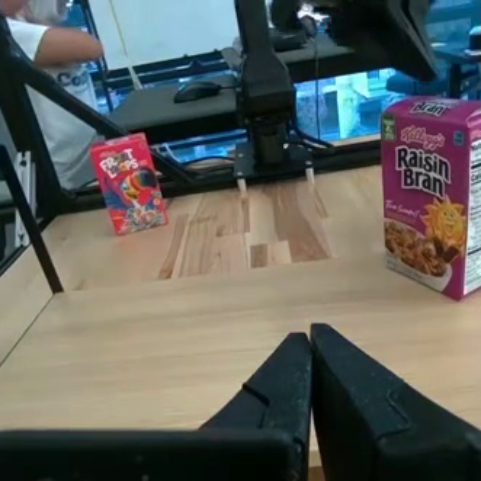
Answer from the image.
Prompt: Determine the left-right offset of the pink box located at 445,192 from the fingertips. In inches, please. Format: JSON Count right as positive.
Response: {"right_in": 4.2}

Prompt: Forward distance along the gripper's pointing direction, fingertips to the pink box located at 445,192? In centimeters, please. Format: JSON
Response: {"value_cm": 20.7}

